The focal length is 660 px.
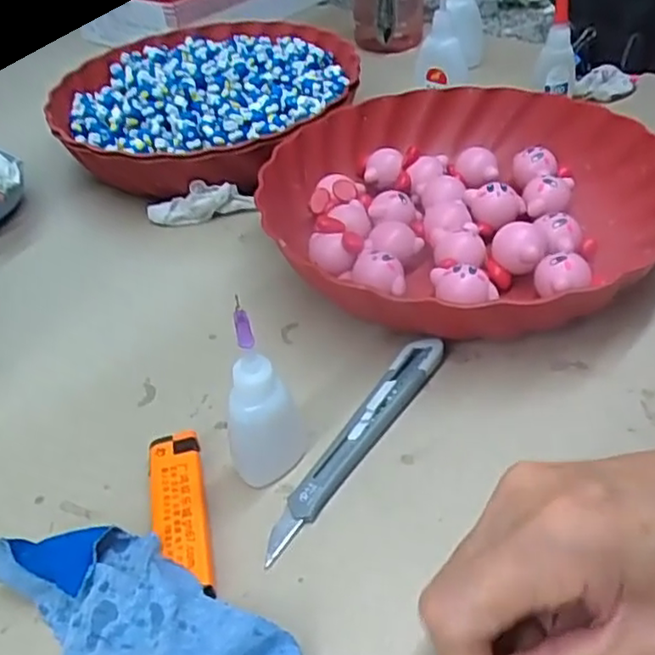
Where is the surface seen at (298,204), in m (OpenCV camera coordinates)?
(-0.020, -0.082, 0.443)

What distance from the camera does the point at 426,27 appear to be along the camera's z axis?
776mm

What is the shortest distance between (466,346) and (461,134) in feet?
0.763

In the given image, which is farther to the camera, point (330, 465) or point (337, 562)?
point (330, 465)

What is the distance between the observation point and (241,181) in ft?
1.550

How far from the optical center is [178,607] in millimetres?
239

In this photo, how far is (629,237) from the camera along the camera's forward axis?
0.405m

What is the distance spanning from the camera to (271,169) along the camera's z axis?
1.404 ft

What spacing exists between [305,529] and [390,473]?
0.153 ft

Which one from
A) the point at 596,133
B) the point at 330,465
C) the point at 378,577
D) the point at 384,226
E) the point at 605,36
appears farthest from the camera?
the point at 605,36

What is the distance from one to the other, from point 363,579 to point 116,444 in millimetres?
140

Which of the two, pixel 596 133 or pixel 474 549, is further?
pixel 596 133

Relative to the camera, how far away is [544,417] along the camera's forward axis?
318 millimetres

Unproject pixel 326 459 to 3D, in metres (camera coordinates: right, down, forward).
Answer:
(-0.001, 0.059, 0.299)

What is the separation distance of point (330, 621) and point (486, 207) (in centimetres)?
26.7

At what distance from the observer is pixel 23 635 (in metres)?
0.257

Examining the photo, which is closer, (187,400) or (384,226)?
(187,400)

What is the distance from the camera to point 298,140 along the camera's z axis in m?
0.462

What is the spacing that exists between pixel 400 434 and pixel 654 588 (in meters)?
0.142

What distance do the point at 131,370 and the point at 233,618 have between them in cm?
16.5

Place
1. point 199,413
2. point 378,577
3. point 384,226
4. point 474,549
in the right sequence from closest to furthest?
point 474,549
point 378,577
point 199,413
point 384,226

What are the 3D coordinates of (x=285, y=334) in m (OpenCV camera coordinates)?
(-0.024, 0.004, 0.378)

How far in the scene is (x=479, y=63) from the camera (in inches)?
25.33
